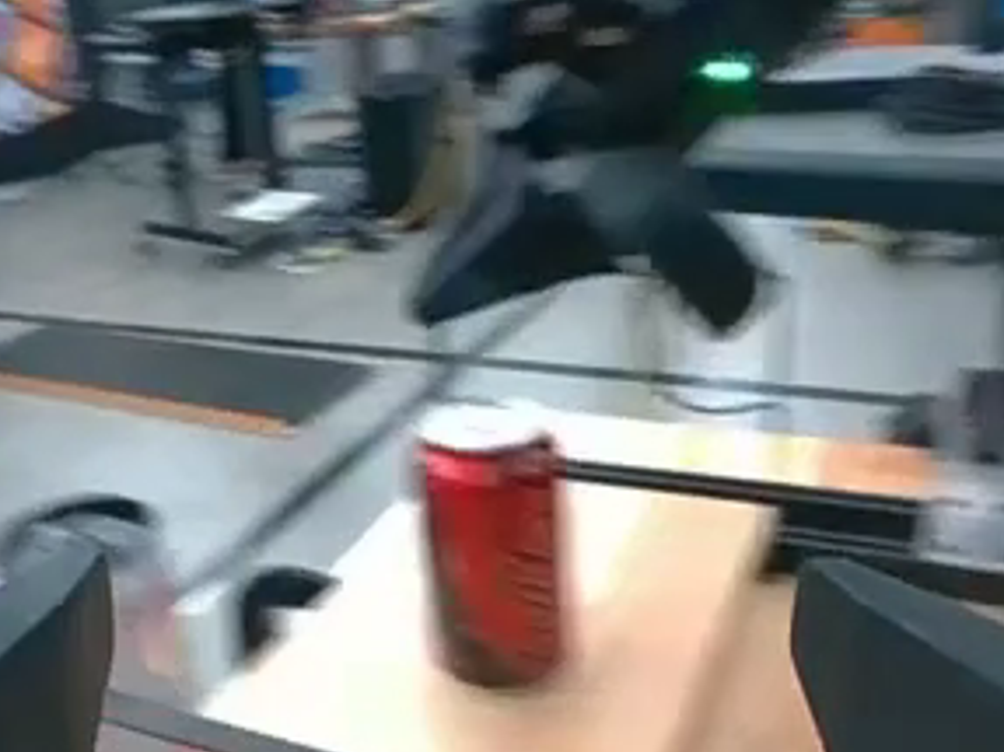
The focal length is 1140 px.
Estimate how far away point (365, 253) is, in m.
4.420
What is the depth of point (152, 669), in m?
0.363
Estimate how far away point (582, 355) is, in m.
3.284
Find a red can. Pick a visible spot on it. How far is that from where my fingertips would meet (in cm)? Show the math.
Where the fingertips would meet: at (458, 604), depth ≈ 11.0 cm
Red can: at (488, 442), depth ≈ 46.9 cm
Ahead = object depth − fingertip depth = 46.9 − 11.0 = 35.9 cm
Right of the fingertips ≈ 4.6 cm
Down from the fingertips ≈ -0.4 cm
Total distance = √(ahead² + right² + down²) = √(35.9² + 4.6² + (-0.4)²) = 36.2 cm
